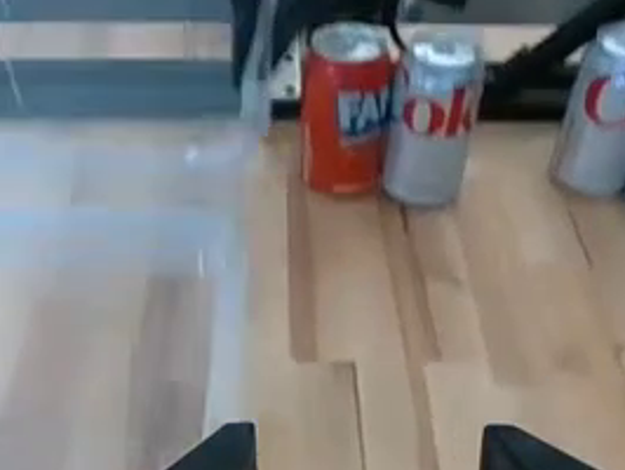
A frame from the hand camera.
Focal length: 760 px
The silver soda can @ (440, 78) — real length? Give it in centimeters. In real life, the silver soda can @ (440, 78) is about 12.8 cm long.
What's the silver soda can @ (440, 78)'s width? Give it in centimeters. To fit around the silver soda can @ (440, 78), the fingers should spread 6.0 cm.
